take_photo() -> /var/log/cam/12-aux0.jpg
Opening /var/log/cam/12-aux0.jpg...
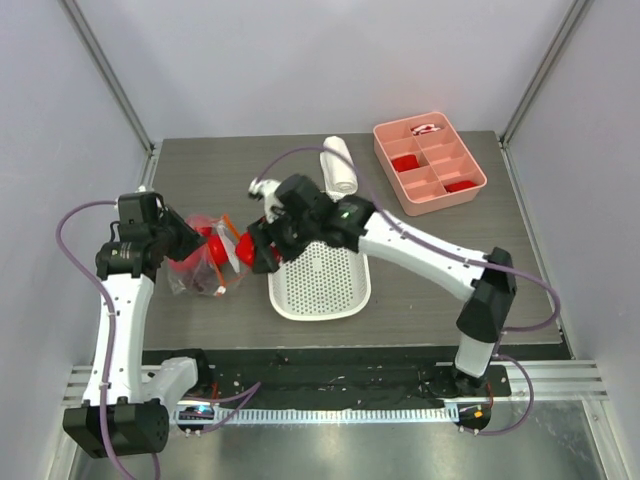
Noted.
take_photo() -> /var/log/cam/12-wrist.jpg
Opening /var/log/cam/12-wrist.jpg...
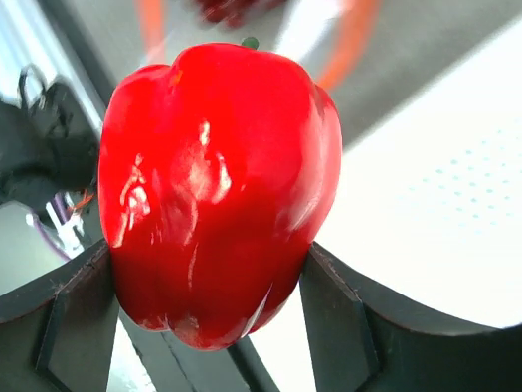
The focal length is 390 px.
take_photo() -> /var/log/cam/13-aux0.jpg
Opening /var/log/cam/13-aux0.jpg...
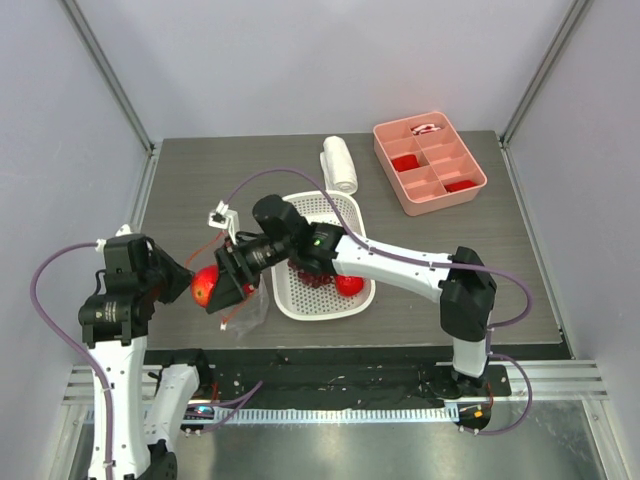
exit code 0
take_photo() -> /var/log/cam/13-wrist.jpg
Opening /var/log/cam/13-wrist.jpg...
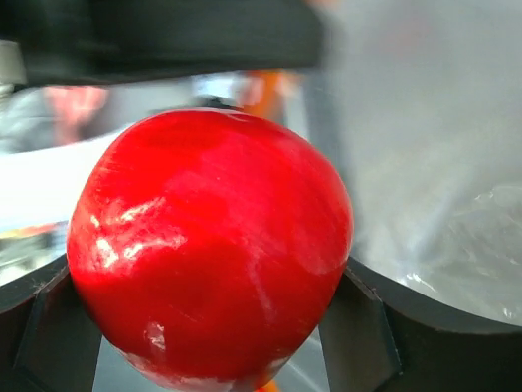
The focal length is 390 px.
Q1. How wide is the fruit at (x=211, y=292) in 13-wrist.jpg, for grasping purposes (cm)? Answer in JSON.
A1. {"answer_cm": 6}

